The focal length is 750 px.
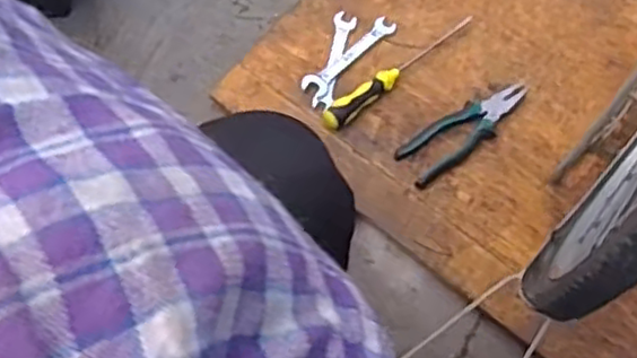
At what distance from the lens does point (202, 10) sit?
1.055 m

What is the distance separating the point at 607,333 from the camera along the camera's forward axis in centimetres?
89.4

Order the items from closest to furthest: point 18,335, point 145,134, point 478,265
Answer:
point 18,335, point 145,134, point 478,265

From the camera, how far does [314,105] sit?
3.196ft

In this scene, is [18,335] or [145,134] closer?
[18,335]

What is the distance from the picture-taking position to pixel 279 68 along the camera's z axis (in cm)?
99.2

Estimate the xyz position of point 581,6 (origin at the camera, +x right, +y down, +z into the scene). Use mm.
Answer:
(365, -240, 1032)

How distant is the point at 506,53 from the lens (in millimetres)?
1009

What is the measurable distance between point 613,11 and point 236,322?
1060 millimetres

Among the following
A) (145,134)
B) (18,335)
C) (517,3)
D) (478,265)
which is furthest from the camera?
(517,3)

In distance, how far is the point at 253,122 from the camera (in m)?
0.514

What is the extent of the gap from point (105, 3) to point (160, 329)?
104.3 centimetres

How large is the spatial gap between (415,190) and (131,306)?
34.51 inches

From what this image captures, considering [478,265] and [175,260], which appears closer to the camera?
[175,260]

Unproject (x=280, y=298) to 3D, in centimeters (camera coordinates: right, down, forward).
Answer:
(-0.5, 1.7, 10.5)

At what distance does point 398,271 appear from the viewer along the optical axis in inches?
36.74

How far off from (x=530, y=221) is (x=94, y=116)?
0.875 metres

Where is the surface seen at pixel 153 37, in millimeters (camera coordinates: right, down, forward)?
(-230, -196, 1040)

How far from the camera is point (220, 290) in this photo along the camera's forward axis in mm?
92

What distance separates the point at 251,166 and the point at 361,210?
449 millimetres

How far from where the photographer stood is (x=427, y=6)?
102.2cm

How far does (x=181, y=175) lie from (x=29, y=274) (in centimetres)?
2.9

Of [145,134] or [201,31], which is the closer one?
[145,134]
